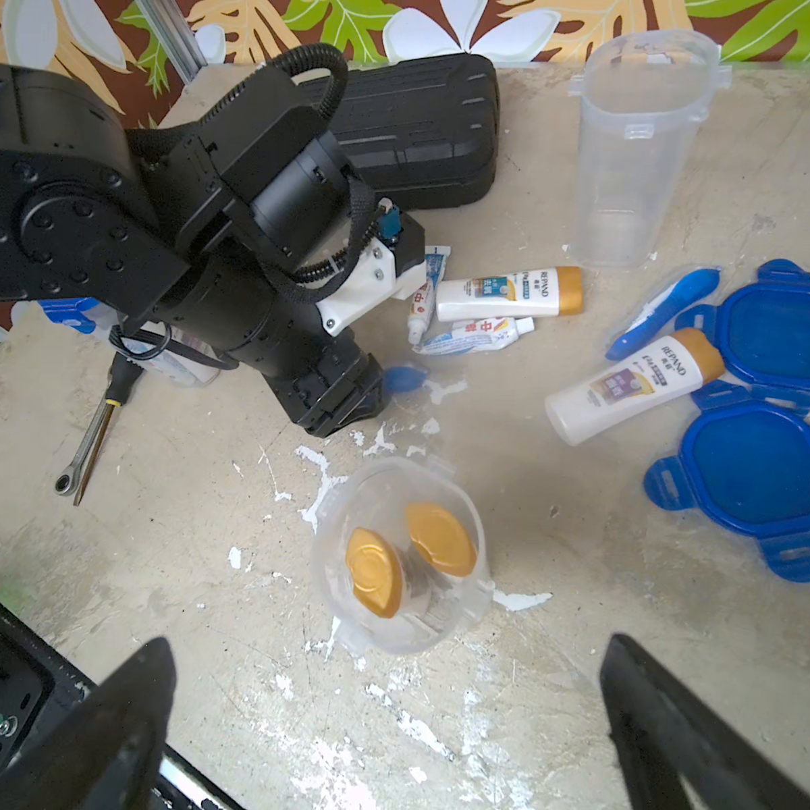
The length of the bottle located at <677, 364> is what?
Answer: About 12.3 centimetres.
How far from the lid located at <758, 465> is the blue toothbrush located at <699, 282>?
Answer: Estimated: 13.5 centimetres.
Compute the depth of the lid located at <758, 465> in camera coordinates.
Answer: 29.8 centimetres.
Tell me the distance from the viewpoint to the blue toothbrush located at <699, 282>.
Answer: It's 35.1 centimetres away.
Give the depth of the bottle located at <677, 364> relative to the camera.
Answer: Estimated at 32.1 centimetres.
